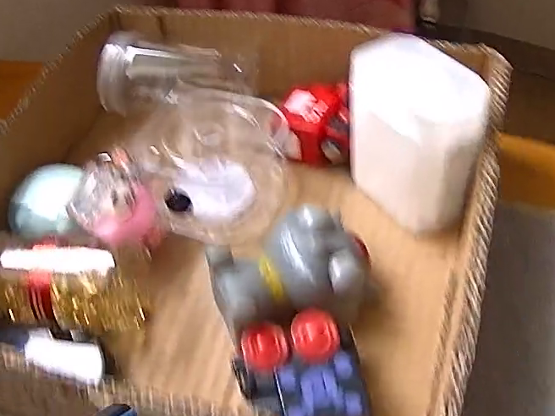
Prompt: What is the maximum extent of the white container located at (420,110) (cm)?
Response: 9.9cm

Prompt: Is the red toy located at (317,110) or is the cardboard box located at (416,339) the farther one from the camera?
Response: The red toy

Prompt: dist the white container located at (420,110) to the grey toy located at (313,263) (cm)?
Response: 8.8cm

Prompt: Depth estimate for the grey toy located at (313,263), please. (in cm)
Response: 26.4cm

